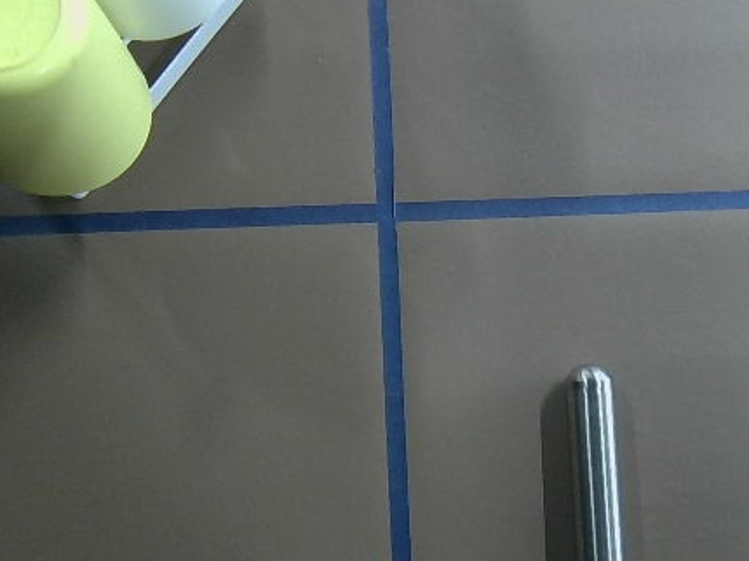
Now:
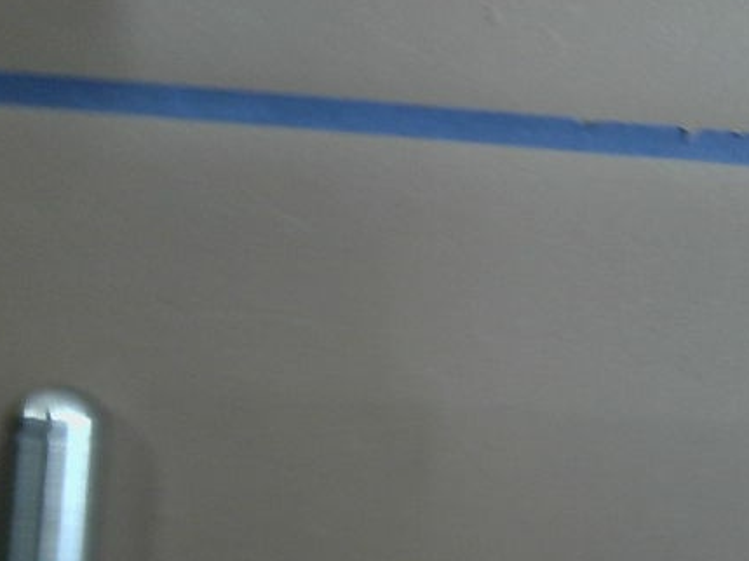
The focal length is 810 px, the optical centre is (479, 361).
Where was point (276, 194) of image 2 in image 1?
[675, 248]
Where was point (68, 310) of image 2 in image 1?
[573, 325]
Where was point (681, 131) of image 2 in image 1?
out of view
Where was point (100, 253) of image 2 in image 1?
[585, 291]
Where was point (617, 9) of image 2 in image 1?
out of view
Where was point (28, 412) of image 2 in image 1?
[579, 378]
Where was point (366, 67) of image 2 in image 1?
[714, 173]
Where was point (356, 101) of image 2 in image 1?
[711, 193]
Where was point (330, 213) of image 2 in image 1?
[705, 255]
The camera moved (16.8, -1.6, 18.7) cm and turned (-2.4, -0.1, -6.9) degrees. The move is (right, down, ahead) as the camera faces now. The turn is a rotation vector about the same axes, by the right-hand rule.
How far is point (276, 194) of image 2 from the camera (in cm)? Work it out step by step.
Match in image 1: (675, 248)
Lens distortion: small
With the camera's turn undone = (675, 248) rotated by (2.4, 0.1, 6.9) degrees = (692, 238)
Disparity in x = 692 - 276 = 416 px
Pixels from centre = 692 - 479 = 213 px
Depth = (focal length * move right - pixels from centre * move ahead) / disparity = (810 * 16.8 - 213 * 18.7) / 416 = (13608 - 3983.1) / 416 = 9624.9 / 416 = 23.1 cm
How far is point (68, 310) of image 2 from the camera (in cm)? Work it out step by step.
Match in image 1: (573, 325)
Lens distortion: small
With the camera's turn undone = (573, 325) rotated by (2.4, 0.1, 6.9) degrees = (580, 303)
Disparity in x = 580 - 68 = 512 px
Pixels from centre = 580 - 479 = 101 px
Depth = (focal length * move right - pixels from centre * move ahead) / disparity = (810 * 16.8 - 101 * 18.7) / 512 = (13608 - 1888.7) / 512 = 11719.3 / 512 = 22.9 cm
